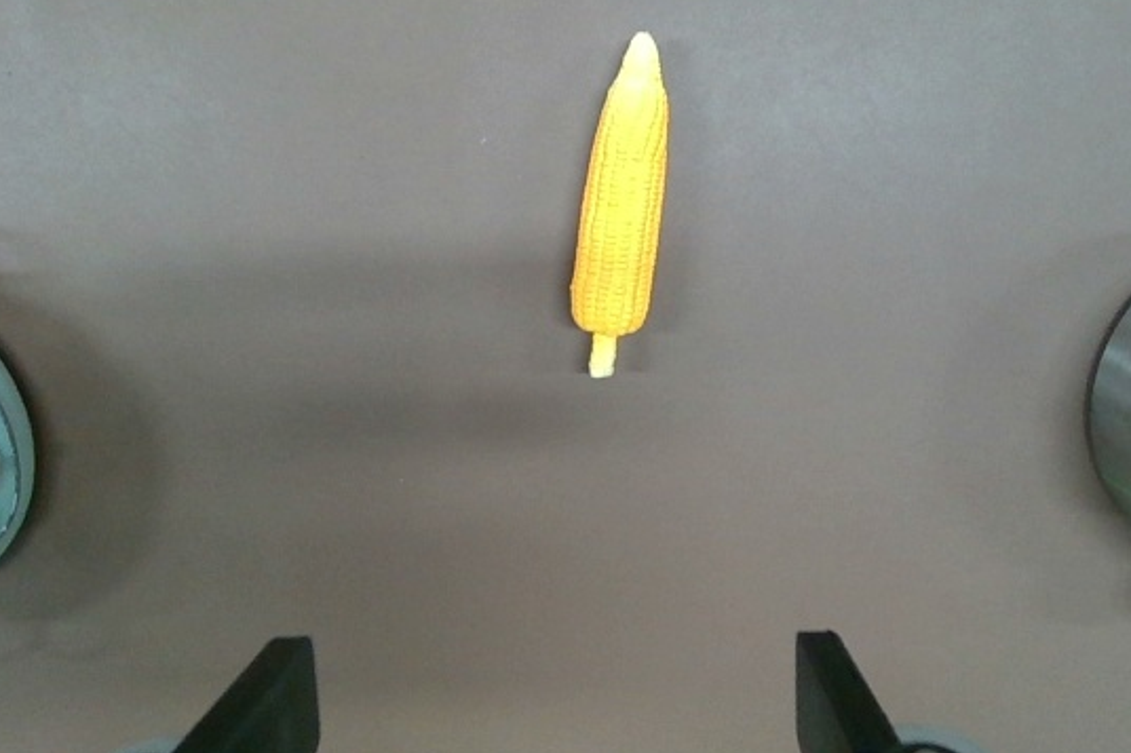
<question>Next: overall length of the corn. In cm, please. Format: JSON</question>
<answer>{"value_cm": 20.7}</answer>
<question>I'd like to know the width of the corn. In cm, please. Format: JSON</question>
<answer>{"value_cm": 4.8}</answer>
